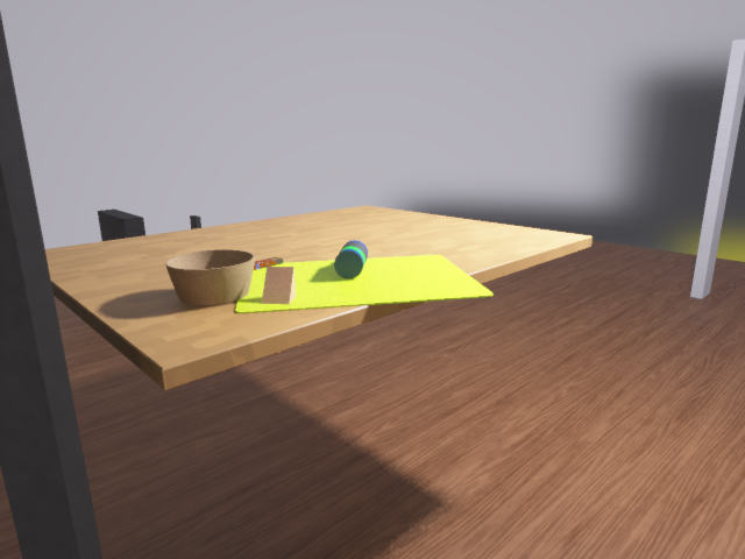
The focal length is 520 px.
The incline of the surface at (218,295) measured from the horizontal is 75 deg.
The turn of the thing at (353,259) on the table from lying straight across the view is 85 deg.
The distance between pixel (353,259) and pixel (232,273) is 21cm.
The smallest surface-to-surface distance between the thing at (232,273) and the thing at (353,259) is 14cm.
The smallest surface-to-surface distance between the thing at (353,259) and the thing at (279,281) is 11cm.
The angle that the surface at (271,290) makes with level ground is 51 deg.
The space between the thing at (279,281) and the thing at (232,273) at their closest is 2cm.
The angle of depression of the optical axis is 16 deg.
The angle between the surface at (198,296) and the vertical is 16 deg.
